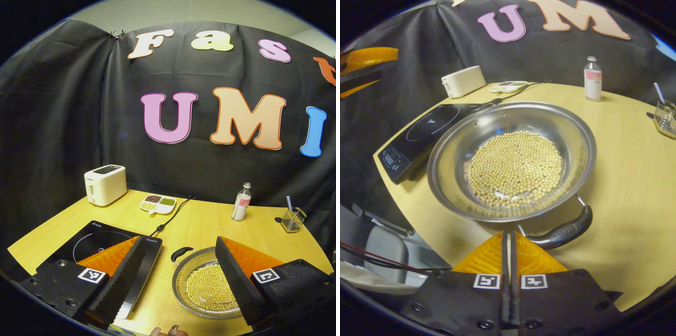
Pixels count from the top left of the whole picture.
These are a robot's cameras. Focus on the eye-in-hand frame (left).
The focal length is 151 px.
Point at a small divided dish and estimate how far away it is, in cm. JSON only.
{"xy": [158, 203], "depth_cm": 65.6}
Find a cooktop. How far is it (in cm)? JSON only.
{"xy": [93, 239], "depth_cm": 35.1}
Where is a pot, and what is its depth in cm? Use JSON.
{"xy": [179, 284], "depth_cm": 24.7}
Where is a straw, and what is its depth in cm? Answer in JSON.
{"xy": [289, 203], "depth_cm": 50.4}
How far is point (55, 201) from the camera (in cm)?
56.3
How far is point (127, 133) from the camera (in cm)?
78.6
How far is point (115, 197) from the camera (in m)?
0.678
